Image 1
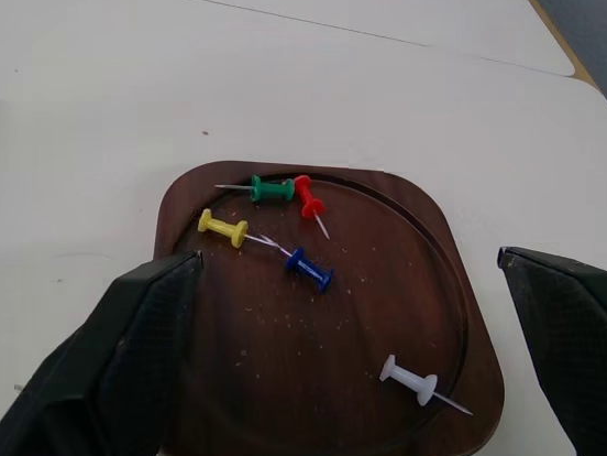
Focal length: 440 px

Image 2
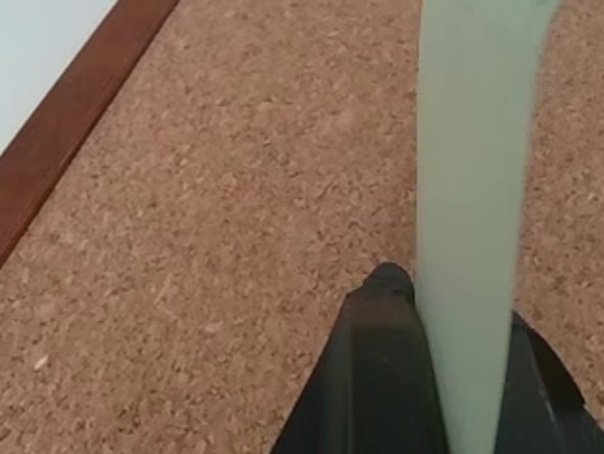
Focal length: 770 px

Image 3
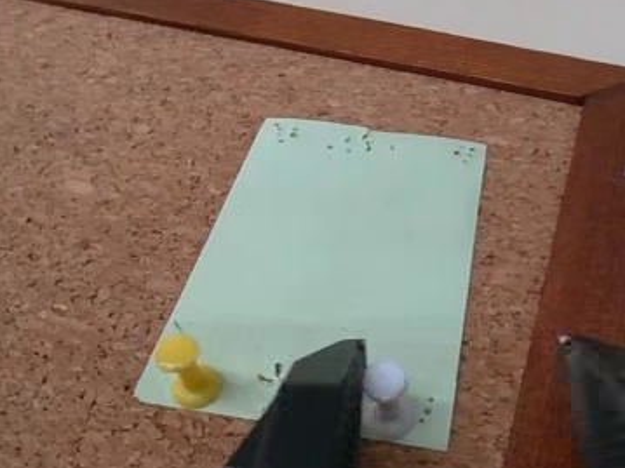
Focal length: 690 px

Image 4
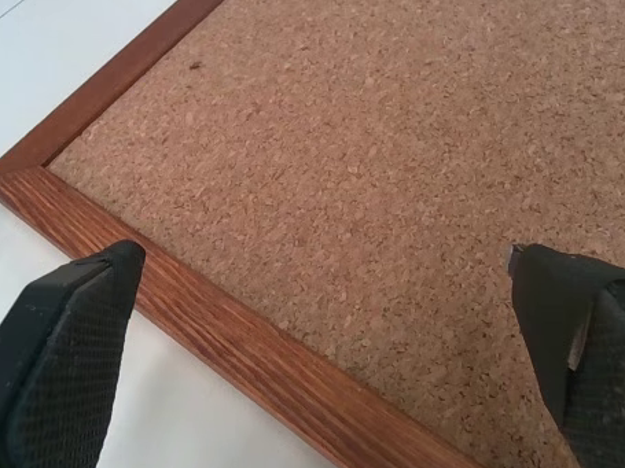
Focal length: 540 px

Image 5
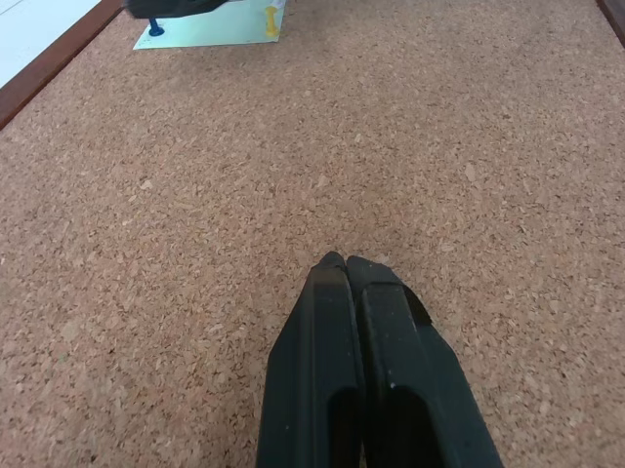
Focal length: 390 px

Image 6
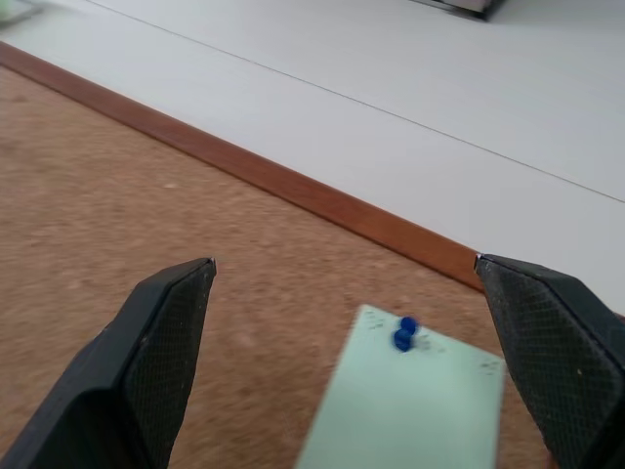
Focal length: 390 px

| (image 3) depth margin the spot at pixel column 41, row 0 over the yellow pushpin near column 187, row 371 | 3.9in. |
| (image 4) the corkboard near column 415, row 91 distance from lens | 7.0in. |
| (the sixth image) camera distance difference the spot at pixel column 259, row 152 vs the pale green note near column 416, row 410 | 3.5in. |
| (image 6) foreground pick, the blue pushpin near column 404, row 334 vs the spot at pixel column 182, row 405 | The spot at pixel column 182, row 405. |
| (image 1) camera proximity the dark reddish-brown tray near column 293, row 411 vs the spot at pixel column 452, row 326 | The dark reddish-brown tray near column 293, row 411. |
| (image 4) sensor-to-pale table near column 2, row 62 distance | 9.4in. |
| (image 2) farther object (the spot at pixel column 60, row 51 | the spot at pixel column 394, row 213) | The spot at pixel column 60, row 51. |
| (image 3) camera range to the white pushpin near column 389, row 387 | 3.9in. |
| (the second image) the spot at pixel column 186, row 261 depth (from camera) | 6.3in. |
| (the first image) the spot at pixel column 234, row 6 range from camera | 9.0in. |
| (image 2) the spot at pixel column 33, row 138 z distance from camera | 7.6in. |
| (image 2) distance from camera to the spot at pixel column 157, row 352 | 5.7in. |
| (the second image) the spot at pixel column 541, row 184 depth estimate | 6.2in. |
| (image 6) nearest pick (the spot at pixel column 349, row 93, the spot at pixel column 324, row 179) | The spot at pixel column 324, row 179. |
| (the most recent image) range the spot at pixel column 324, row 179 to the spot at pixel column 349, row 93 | 3.6in. |
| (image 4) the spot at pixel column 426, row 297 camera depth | 5.5in. |
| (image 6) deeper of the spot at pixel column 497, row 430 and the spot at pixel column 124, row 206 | The spot at pixel column 124, row 206. |
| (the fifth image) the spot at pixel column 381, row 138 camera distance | 5.5in. |
